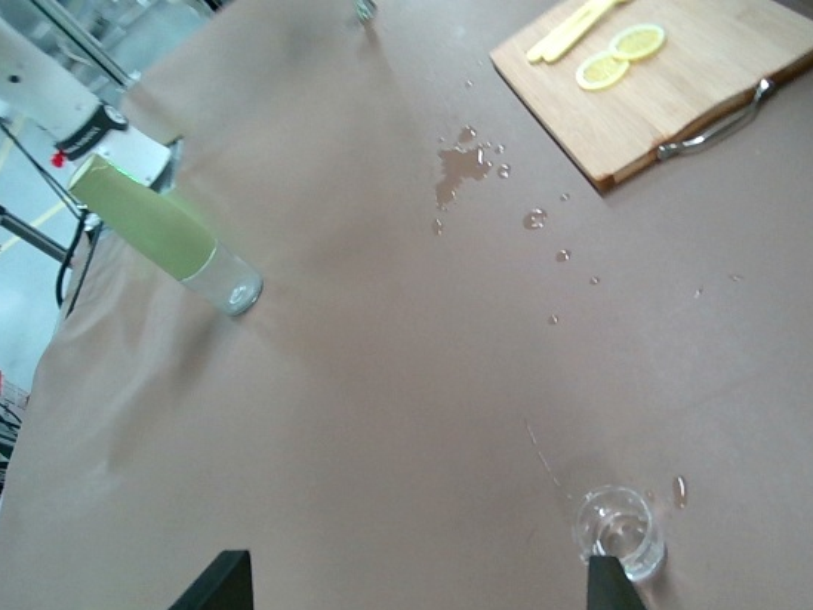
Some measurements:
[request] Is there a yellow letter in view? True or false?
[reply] False
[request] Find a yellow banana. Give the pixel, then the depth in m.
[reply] No yellow banana in this image
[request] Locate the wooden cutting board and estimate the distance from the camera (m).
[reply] (726,74), 0.537m
